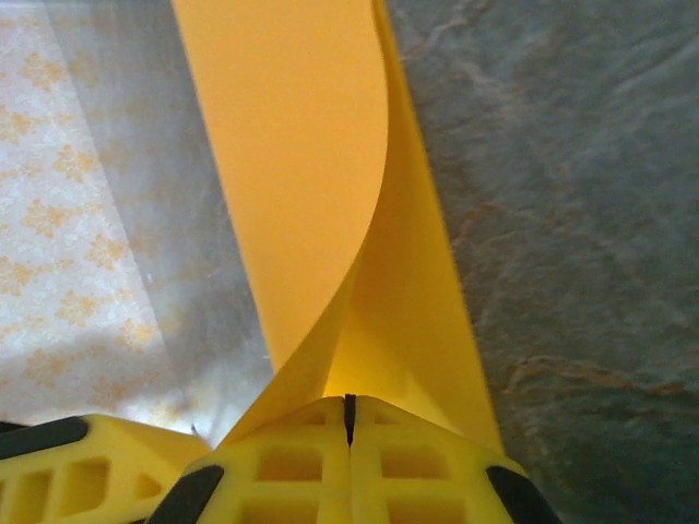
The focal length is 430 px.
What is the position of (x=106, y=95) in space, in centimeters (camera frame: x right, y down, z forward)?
(-21.1, -13.9, 36.1)

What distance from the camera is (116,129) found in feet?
1.223

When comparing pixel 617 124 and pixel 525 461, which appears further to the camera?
pixel 525 461

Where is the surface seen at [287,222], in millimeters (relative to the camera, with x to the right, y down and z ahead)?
(-20, -11, 129)

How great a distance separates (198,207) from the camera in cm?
21.8

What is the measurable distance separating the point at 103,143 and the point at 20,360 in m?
0.347

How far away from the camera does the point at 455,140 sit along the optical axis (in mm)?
68

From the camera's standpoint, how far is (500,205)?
0.065 meters

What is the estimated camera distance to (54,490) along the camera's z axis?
92mm

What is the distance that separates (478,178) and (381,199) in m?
0.025

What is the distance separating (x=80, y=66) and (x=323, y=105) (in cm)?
49.0

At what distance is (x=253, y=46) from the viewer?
4.46 inches

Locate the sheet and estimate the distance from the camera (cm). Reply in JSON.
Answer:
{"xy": [317, 164], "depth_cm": 10.5}

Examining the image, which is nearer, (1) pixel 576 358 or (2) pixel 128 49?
(1) pixel 576 358

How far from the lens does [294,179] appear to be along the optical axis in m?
0.117

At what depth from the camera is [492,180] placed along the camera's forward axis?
64mm

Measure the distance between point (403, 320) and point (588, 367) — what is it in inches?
1.59

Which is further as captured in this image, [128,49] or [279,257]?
[128,49]
